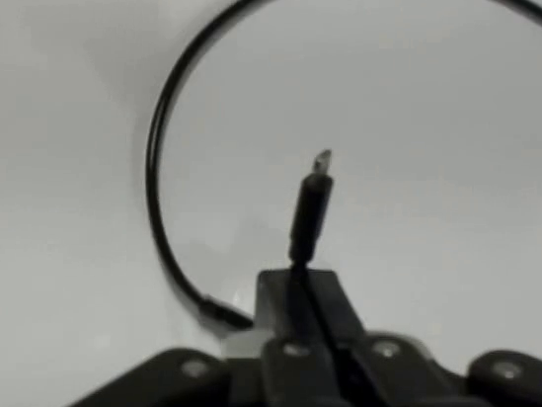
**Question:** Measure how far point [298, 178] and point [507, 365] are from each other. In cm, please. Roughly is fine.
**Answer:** ~14 centimetres

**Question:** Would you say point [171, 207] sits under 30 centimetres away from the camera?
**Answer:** yep

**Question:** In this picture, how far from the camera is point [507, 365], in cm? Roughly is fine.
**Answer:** ~13 centimetres

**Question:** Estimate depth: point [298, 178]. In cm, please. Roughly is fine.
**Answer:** ~26 centimetres

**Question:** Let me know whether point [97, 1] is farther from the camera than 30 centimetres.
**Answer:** nope

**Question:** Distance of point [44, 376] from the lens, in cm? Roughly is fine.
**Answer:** ~21 centimetres

